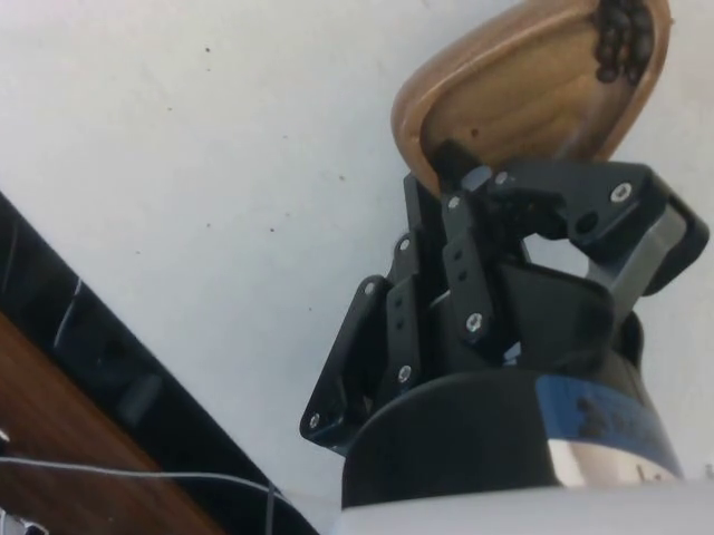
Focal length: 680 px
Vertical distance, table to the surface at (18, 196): 0.0 inches
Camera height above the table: 11.8 inches
